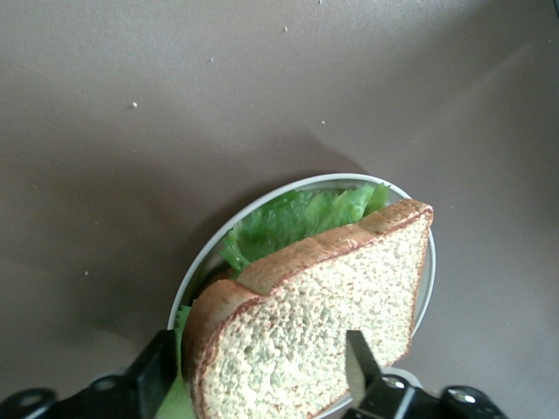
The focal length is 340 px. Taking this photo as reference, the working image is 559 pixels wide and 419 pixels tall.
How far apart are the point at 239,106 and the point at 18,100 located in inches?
3.93

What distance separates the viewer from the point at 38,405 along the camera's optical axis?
0.320 feet

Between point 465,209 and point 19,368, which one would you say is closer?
point 19,368

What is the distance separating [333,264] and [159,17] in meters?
0.142

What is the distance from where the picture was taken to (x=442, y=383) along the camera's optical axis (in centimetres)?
39.1

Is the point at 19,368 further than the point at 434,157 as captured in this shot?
No

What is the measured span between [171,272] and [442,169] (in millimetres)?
216

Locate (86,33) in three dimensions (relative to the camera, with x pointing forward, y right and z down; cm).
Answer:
(14.7, -8.6, -7.9)

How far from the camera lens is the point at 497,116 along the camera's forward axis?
272 mm

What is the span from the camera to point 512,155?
29.8 cm

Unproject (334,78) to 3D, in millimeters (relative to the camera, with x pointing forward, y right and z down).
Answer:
(202, 31, -81)

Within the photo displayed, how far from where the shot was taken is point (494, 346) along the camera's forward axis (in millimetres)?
413

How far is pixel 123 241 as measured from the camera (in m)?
0.185

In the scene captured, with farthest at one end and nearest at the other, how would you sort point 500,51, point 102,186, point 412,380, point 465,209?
point 412,380 > point 465,209 > point 500,51 > point 102,186

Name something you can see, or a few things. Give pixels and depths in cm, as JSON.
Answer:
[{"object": "top bread slice", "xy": [314, 324], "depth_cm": 16.3}, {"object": "lettuce", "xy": [297, 219], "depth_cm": 19.4}]

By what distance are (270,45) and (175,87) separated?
0.056 metres

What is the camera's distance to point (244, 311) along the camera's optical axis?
0.444ft

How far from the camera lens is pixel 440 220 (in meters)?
0.288
